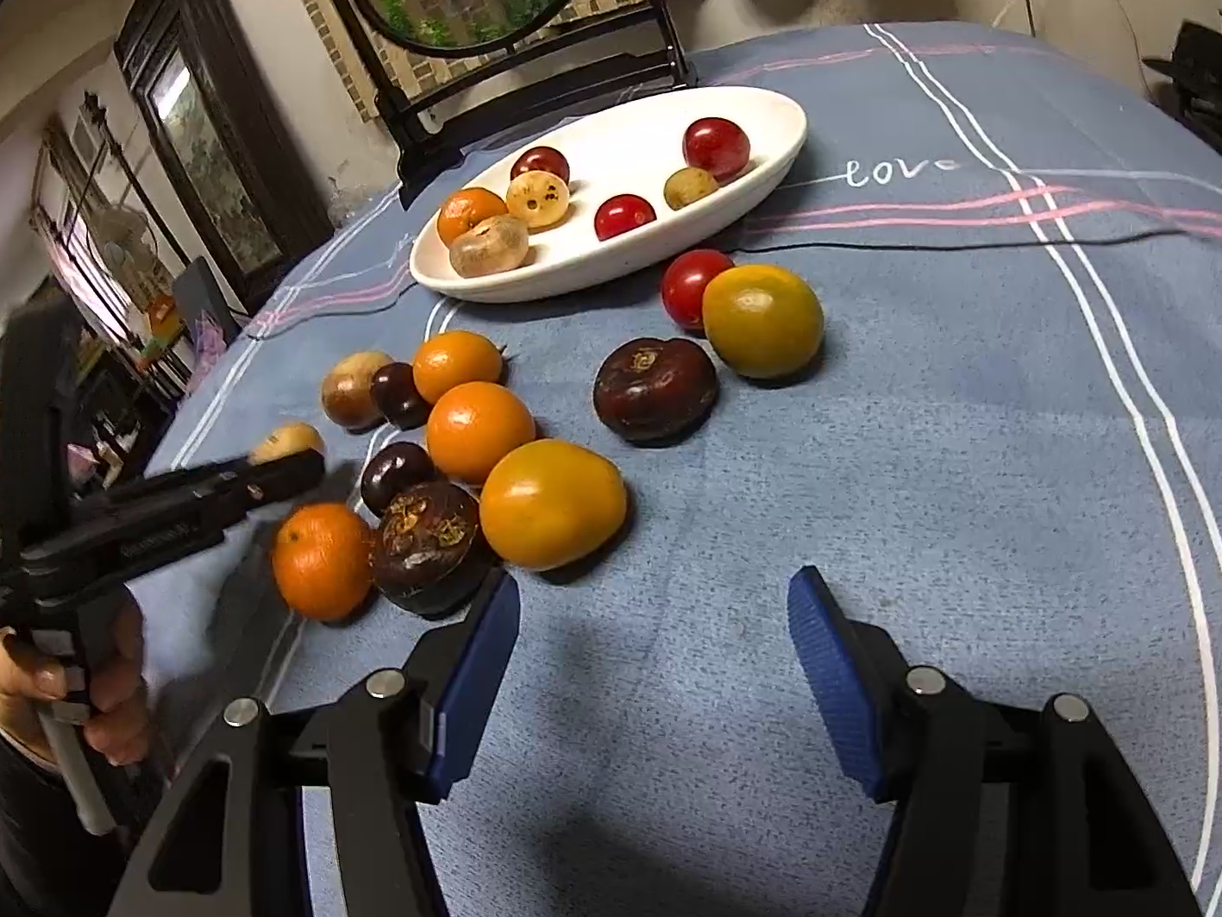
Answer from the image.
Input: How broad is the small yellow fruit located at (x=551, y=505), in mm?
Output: 41 millimetres
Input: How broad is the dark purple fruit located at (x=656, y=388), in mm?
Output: 40 millimetres
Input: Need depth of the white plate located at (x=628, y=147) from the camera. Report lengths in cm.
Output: 36 centimetres
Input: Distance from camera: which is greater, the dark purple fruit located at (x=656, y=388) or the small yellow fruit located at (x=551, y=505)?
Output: the dark purple fruit
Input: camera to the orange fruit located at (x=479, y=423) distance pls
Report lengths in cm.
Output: 17 centimetres
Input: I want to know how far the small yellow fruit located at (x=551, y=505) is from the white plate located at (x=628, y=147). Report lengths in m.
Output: 0.32 metres
